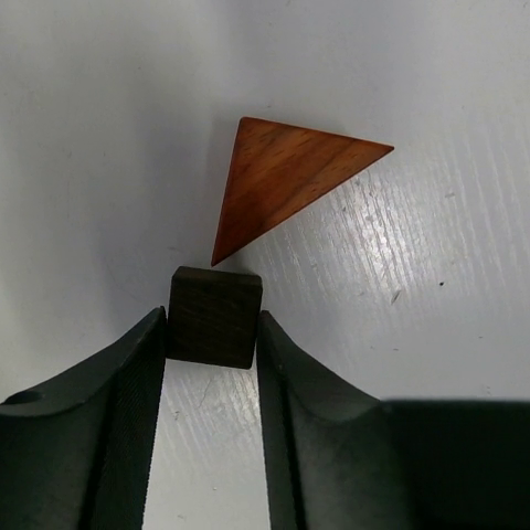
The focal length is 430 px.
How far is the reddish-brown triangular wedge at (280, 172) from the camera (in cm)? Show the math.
True size ≈ 2.8 cm
Endpoints: (245, 117), (303, 206)
Apparent size = √((303 − 245)² + (206 − 117)²) = 106 px
Depth = focal length × true size / apparent size = 430 × 2.8 / 106 = 11.4 cm
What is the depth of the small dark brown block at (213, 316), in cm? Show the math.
True size ≈ 3.1 cm
Endpoints: (208, 364), (218, 272)
Apparent size = √((218 − 208)² + (364 − 272)²) = 93 px
Depth = focal length × true size / apparent size = 430 × 3.1 / 93 = 14.3 cm
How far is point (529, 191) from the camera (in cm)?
14.2
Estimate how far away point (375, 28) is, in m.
0.13
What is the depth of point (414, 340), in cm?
15.6
